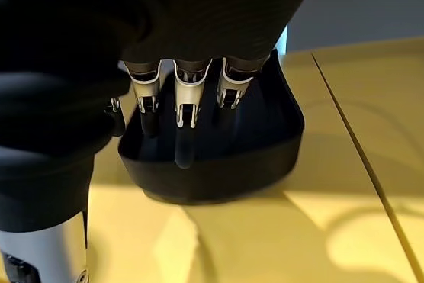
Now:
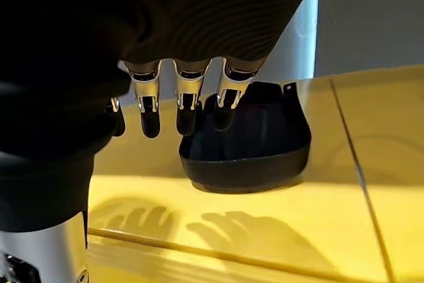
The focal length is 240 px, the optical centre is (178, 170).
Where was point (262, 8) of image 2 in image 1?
on the gripper
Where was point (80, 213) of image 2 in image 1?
on the gripper
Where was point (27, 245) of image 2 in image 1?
on the gripper
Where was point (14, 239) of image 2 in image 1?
on the gripper
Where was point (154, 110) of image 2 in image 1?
on the gripper
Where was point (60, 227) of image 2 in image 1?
on the gripper
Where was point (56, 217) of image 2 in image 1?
on the gripper
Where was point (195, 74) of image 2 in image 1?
on the gripper
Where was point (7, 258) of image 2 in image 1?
on the gripper
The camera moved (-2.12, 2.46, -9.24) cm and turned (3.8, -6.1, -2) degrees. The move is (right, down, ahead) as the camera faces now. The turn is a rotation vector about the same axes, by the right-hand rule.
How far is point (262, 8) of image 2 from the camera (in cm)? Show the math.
Same point in image 1: it moves with the camera, so can't triangulate
Depth ≈ 6.6 cm
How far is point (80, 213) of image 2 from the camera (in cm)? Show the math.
Same point in image 1: it moves with the camera, so can't triangulate
Depth ≈ 7.4 cm
